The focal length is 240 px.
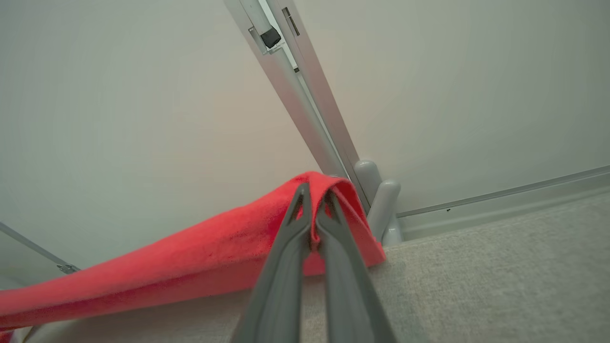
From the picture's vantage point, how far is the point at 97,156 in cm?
43.0

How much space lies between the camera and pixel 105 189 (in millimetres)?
462

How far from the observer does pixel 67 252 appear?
2.101 ft

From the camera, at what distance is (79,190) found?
1.541 ft

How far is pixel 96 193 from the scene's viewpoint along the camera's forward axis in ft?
1.540

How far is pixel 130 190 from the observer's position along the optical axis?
462mm
